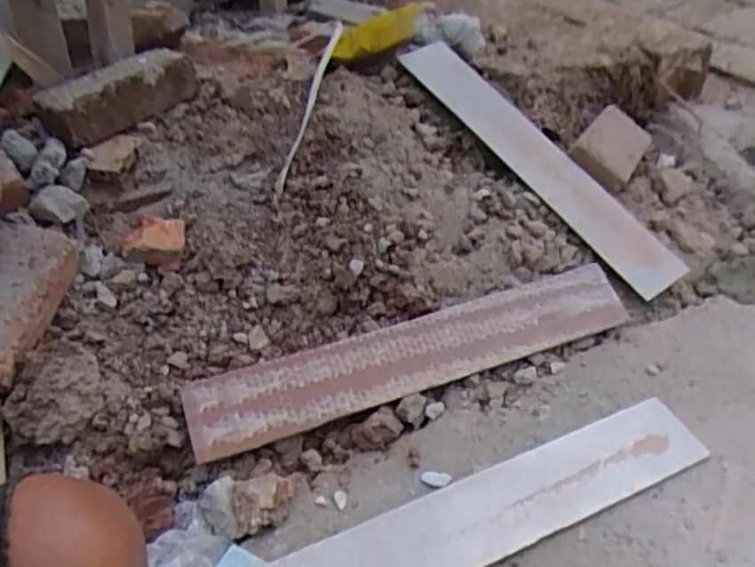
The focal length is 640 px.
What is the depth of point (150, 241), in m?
0.818
